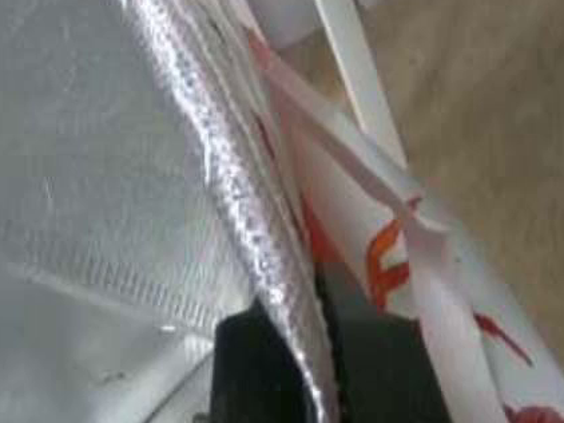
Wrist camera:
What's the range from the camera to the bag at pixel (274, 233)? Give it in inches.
4.3in

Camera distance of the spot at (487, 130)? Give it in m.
1.107m

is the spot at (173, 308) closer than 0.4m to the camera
yes

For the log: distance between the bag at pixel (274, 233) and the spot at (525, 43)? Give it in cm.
117.2cm

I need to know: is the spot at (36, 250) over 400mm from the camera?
no

